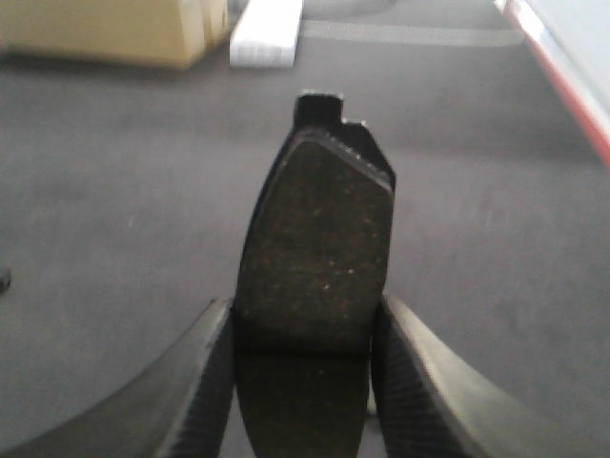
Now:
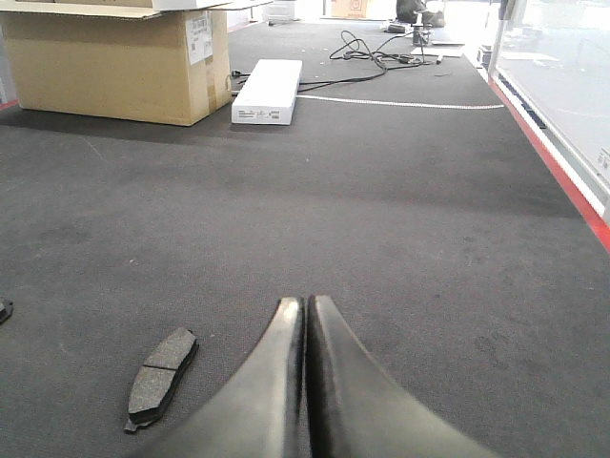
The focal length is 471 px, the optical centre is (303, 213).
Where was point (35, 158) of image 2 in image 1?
[24, 107]
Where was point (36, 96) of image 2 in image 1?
[21, 36]
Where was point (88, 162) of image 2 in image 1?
[79, 110]
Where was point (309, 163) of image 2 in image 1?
hidden
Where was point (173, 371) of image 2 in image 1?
hidden
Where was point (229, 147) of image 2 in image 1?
[229, 90]
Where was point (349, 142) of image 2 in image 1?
[357, 82]
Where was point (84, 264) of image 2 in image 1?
[81, 227]
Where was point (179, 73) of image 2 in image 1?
[172, 7]
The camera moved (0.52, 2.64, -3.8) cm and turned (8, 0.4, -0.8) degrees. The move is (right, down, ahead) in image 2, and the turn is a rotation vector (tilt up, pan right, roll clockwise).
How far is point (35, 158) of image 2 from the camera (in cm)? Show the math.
In image 1: (24, 107)
Lens distortion: small
Without the rotation = (24, 107) rotated by (-8, -0.4, 0.8) degrees = (27, 170)
Disparity in y = 170 - 158 = 12 px
Pixels from centre = 170 - 213 = -43 px
Depth = (focal length · move down - pixels from centre · move ahead) / disparity = (471 · 2.64 - (-43) · (-3.8)) / 12 = (1243.44 - 163.4) / 12 = 1080.04 / 12 = 90.0 cm
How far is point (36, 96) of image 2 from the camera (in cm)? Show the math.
In image 1: (21, 36)
Lens distortion: small
Without the rotation = (21, 36) rotated by (-8, -0.4, 0.8) degrees = (30, 103)
Disparity in y = 103 - 96 = 7 px, too small to triangulate
Depth ≈ 113.6 cm
